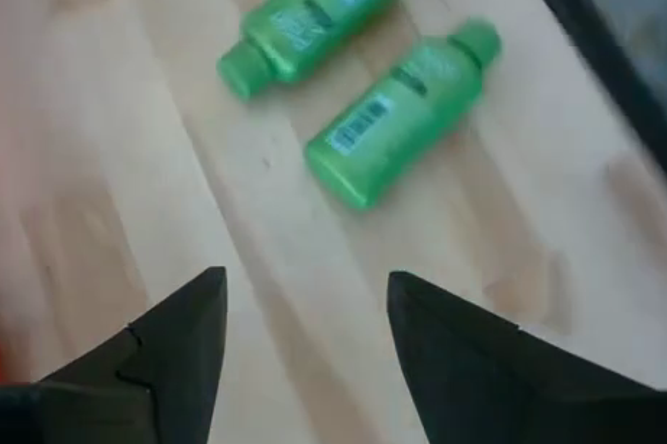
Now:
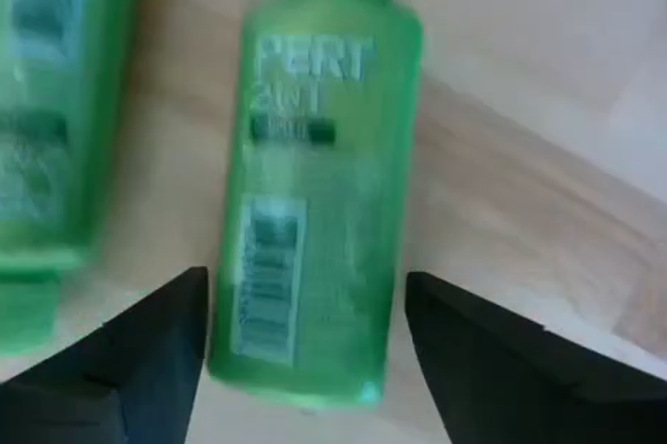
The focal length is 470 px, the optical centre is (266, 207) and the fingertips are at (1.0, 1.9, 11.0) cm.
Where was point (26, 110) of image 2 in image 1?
[324, 10]
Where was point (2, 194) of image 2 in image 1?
[290, 29]
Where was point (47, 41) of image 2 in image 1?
out of view
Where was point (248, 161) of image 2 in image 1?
[388, 82]
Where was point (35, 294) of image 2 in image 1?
[266, 71]
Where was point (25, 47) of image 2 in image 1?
out of view
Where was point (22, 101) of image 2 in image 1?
[325, 7]
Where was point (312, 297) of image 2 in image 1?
[372, 139]
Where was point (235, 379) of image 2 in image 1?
[318, 150]
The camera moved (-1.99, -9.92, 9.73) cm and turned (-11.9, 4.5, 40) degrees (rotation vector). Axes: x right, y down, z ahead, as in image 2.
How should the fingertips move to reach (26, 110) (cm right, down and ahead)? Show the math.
In image 1: (324, 10)
Lens distortion: small
With the camera's turn undone = (324, 10) rotated by (11.9, -4.5, -40) degrees = (101, -88)
Shift in y = -88 - 110 = -198 px
Pixels from centre = -88 - 207 = -295 px
Depth = (focal length · move down - pixels from centre · move ahead) / shift = (470 · (-9.92) - (-295) · 9.73) / (-198) = (-4662.4 - (-2870.35)) / (-198) = -1792.05 / (-198) = 9.1 cm
Right of the camera = (x - centre x) · depth / focal length = (26 - 266) · 9.1 / 470 = -4.6 cm
Down from the camera = (y - centre y) · depth / focal length = (110 - 207) · 9.1 / 470 = -1.9 cm
Offset = (right, down, depth) - fingertips = (-4.6, -1.9, 9.1) - (1.0, 1.9, 11.0) = (-5.6, -3.8, -1.9) cm
Between the fingers? no
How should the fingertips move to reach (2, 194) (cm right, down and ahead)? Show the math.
In image 1: (290, 29)
Lens distortion: small
With the camera's turn undone = (290, 29) rotated by (11.9, -4.5, -40) degrees = (87, -45)
Shift in y = -45 - 194 = -239 px
Pixels from centre = -45 - 207 = -252 px
Depth = (focal length · move down - pixels from centre · move ahead) / shift = (470 · (-9.92) - (-252) · 9.73) / (-239) = (-4662.4 - (-2451.96)) / (-239) = -2210.44 / (-239) = 9.2 cm
Right of the camera = (x - centre x) · depth / focal length = (2 - 266) · 9.2 / 470 = -5.2 cm
Down from the camera = (y - centre y) · depth / focal length = (194 - 207) · 9.2 / 470 = -0.3 cm
Offset = (right, down, depth) - fingertips = (-5.2, -0.3, 9.2) - (1.0, 1.9, 11.0) = (-6.2, -2.2, -1.8) cm
Between the fingers? no
